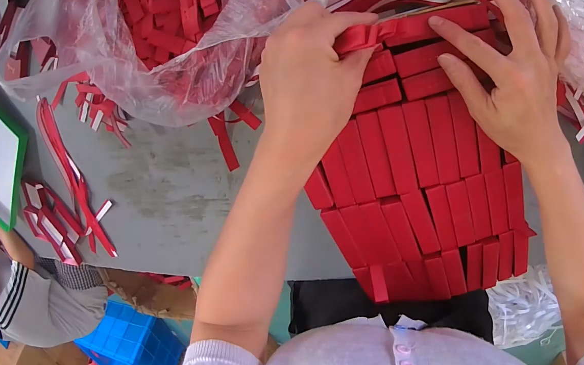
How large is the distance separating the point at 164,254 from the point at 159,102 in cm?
38.3

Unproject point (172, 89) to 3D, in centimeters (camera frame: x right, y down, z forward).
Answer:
(-12.9, -9.4, 30.5)

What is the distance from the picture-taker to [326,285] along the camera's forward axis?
1.651 feet

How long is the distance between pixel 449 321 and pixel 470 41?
12.97 inches

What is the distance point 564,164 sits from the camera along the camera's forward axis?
18.7 cm

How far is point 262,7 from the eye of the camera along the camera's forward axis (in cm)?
24.2

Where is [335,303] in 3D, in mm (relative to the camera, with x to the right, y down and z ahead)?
(57, 176, 436)

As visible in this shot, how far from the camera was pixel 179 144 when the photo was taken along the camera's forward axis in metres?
0.436

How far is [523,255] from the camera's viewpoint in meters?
0.314

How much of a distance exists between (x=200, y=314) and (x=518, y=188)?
351mm

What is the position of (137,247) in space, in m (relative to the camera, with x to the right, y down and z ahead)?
(-0.327, 0.123, 0.590)

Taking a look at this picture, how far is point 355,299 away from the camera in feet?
1.369

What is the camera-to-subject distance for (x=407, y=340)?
0.796ft

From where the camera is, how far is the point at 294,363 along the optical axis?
233mm

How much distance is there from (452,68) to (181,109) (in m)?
0.250

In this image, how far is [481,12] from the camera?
19.7 cm
